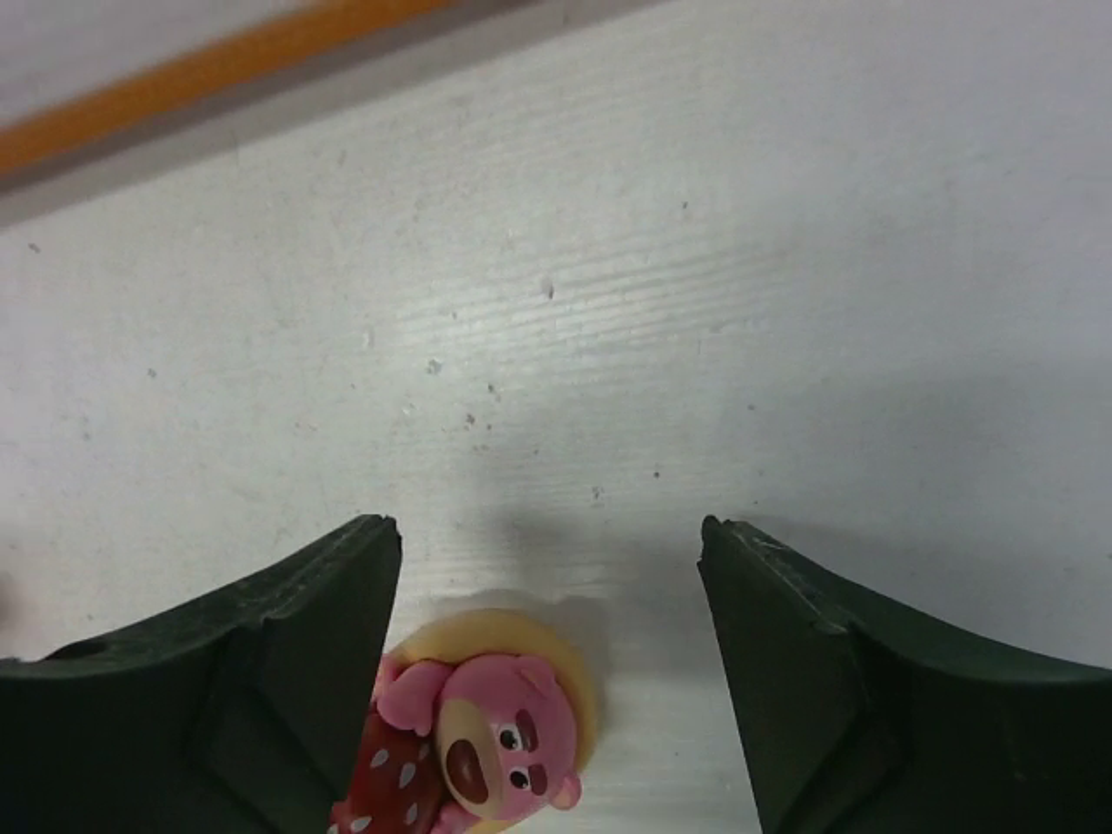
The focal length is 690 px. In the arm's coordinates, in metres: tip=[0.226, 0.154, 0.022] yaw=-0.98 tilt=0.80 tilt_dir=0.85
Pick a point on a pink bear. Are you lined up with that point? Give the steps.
Pink bear: pixel (499, 713)
Where the gripper would land if lowered vertically: (564, 479)
Offset right in the image ≈ -0.005 m
Offset up in the image ≈ -0.044 m
Image right, in the arm's axes = (cos(yaw), sin(yaw)) = (cos(-0.98), sin(-0.98)) = (0.557, -0.830)
Image up, in the arm's axes = (-sin(yaw), cos(yaw)) = (0.830, 0.557)
Move = offset right × image right + offset up × image up = -0.005 × (0.557, -0.830) + (-0.044) × (0.830, 0.557) = (-0.039, -0.020) m
Target = tip + move = (0.226, 0.154) + (-0.039, -0.020) = (0.187, 0.134) m
Length of the move = √((-0.039)² + (-0.020)²) = 0.044 m
Lined up (within 0.02 m)? 0.044 ≥ 0.02, so no
